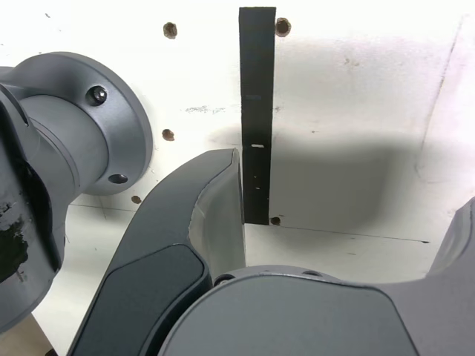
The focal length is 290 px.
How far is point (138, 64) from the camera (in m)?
0.180
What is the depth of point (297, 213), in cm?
21.9
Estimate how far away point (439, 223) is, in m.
0.202
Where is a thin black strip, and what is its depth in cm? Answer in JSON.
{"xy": [256, 20], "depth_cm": 15.7}
